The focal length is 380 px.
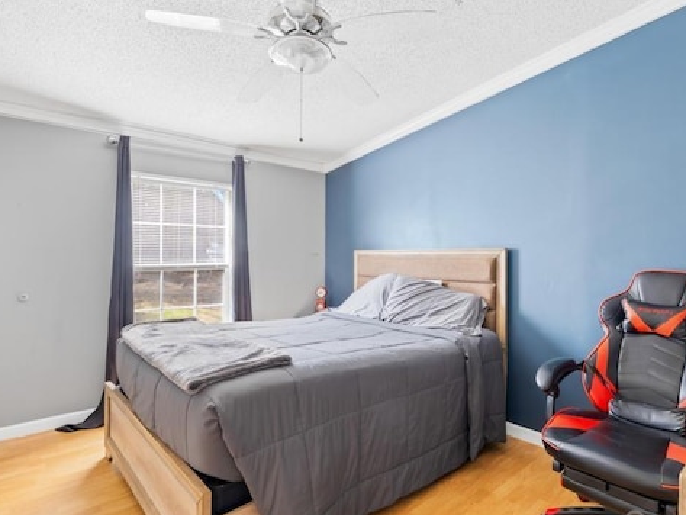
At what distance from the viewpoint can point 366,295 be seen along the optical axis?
333 cm

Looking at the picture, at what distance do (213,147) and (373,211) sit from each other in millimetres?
1748

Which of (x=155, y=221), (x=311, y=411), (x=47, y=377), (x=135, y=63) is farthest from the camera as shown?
(x=155, y=221)

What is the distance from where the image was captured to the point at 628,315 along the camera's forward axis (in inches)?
69.1

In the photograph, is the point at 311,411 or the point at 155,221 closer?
the point at 311,411

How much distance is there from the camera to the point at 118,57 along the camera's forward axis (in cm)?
243

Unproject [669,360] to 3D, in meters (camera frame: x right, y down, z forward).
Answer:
(1.49, 0.47, 1.61)

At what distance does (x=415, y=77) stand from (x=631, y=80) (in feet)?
4.24

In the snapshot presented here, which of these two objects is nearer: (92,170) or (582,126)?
(582,126)

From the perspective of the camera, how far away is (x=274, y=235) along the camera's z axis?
4386 mm

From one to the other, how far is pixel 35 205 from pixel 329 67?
254 cm

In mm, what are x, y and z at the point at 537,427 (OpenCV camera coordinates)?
(1305, 1133, 2437)

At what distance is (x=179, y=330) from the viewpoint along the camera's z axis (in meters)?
2.40

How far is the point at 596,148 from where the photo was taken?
213 cm

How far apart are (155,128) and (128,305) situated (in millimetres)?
1603

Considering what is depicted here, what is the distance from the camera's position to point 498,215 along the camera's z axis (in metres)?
2.69

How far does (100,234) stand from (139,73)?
1493 mm

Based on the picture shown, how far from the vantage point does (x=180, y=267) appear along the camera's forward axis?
391 centimetres

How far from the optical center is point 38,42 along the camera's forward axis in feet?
7.52

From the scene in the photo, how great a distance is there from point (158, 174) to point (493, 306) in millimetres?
3219

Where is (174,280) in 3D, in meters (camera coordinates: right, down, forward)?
(-1.63, 0.23, 3.90)

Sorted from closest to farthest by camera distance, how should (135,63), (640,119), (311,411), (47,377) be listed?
(311,411), (640,119), (135,63), (47,377)

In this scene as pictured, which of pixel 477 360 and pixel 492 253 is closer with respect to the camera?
pixel 477 360
